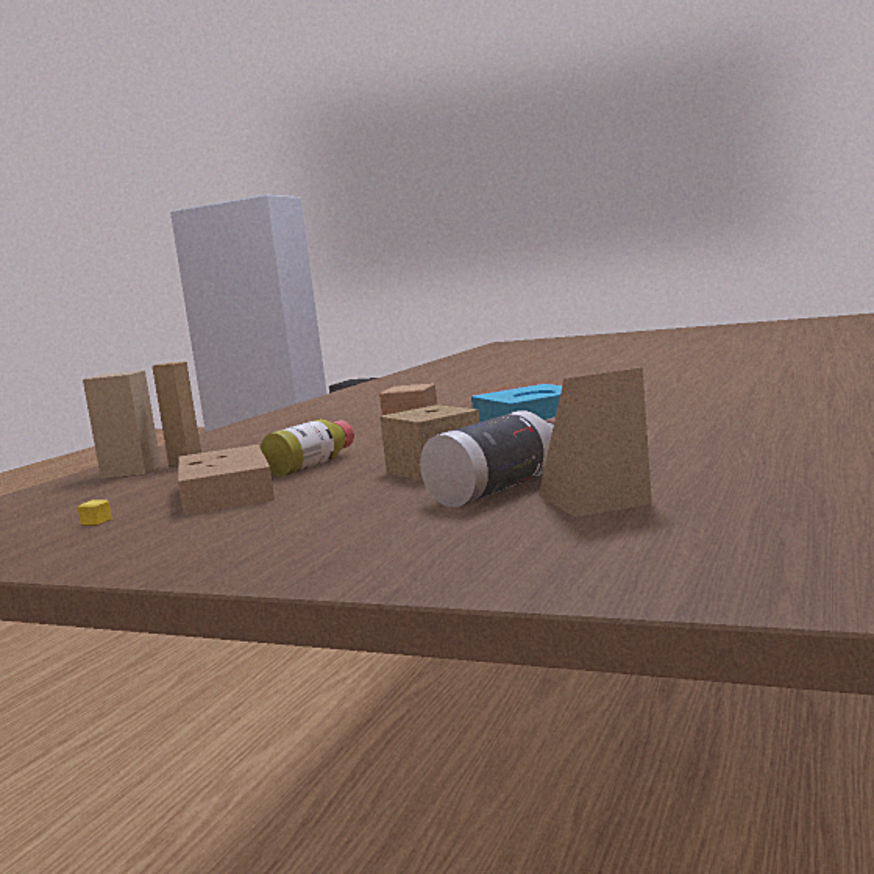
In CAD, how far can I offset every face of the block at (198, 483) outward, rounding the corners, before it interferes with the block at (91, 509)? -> 6.1 cm.
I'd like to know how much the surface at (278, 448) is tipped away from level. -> 90 degrees.
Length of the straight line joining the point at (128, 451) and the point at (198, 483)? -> 24.9 cm.
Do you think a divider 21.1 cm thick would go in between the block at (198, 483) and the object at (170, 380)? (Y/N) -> N.
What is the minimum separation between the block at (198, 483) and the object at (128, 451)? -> 10.9 cm.
